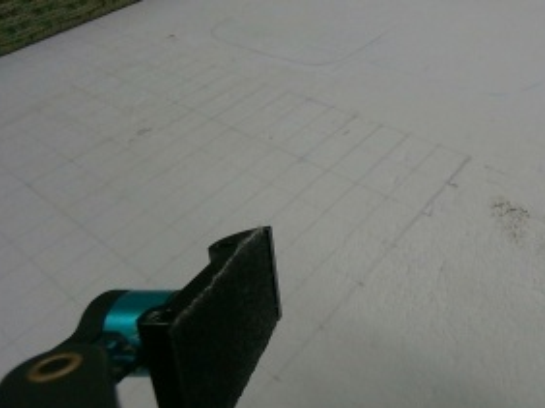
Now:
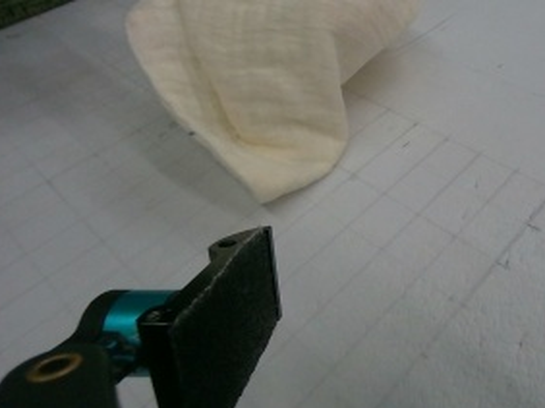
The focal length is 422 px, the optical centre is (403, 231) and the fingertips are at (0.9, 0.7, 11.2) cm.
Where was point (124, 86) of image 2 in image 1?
[94, 105]
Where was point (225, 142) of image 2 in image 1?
[190, 141]
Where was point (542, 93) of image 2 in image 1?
[461, 85]
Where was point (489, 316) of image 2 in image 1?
[415, 251]
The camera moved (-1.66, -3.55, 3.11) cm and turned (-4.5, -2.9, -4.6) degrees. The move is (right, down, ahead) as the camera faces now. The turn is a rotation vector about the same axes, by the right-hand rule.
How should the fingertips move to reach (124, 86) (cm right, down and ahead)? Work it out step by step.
Match in image 1: (94, 105)
Lens distortion: small
With the camera's turn undone = (94, 105) rotated by (4.5, 2.9, 4.6) degrees = (130, 49)
Shift in y = 49 - 86 = -37 px
Pixels from centre = 49 - 231 = -182 px
Depth = (focal length * move down - pixels from centre * move ahead) / shift = (422 * (-3.55) - (-182) * 3.11) / (-37) = (-1498.1 - (-566.02)) / (-37) = -932.08 / (-37) = 25.2 cm
Right of the camera ~ -16.9 cm
Down from the camera ~ -8.8 cm
From the fingertips = (right, down, depth) - fingertips = (-16.9, -8.8, 25.2) - (0.9, 0.7, 11.2) = (-17.8, -9.5, 14.0) cm
Between the fingers? no
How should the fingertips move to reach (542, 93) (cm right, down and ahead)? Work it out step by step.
Match in image 1: (461, 85)
Lens distortion: small
With the camera's turn undone = (461, 85) rotated by (4.5, 2.9, 4.6) degrees = (498, 52)
Shift in x = 498 - 542 = -44 px
Pixels from centre = 498 - 403 = 95 px
Depth = (focal length * move right - pixels from centre * move ahead) / shift = (422 * (-1.66) - 95 * 3.11) / (-44) = (-700.52 - 295.45) / (-44) = -995.97 / (-44) = 22.6 cm
Right of the camera = (x - centre x) * depth / focal length = (542 - 403) * 22.6 / 422 = 7.4 cm
Down from the camera = (y - centre y) * depth / focal length = (93 - 231) * 22.6 / 422 = -7.4 cm
From the fingertips = (right, down, depth) - fingertips = (7.4, -7.4, 22.6) - (0.9, 0.7, 11.2) = (6.5, -8.1, 11.4) cm
Between the fingers? no
